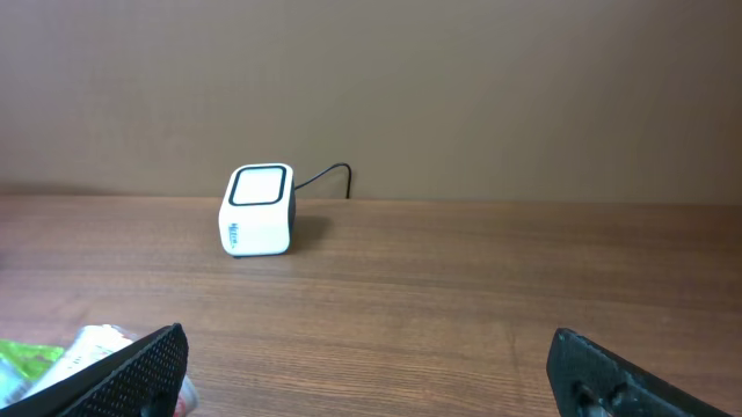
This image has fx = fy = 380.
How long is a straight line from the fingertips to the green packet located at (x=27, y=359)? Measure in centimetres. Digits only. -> 40.6
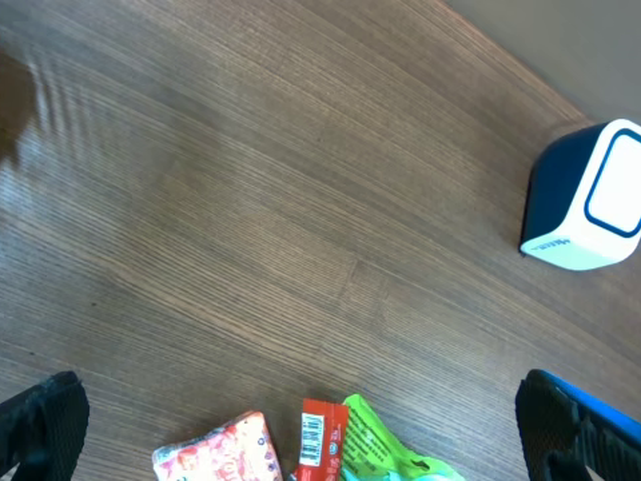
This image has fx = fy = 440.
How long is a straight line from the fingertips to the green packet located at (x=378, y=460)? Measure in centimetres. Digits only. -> 26.0
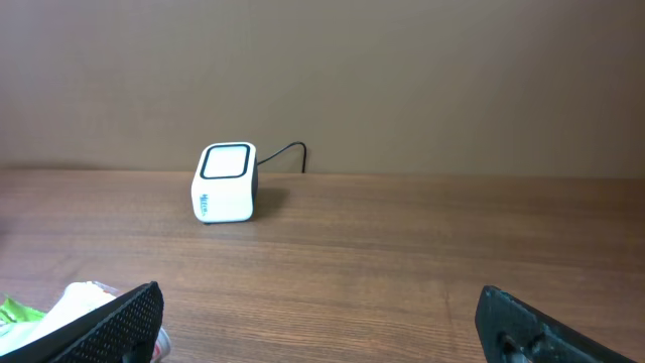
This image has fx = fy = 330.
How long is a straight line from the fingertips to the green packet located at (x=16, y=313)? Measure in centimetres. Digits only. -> 38.1
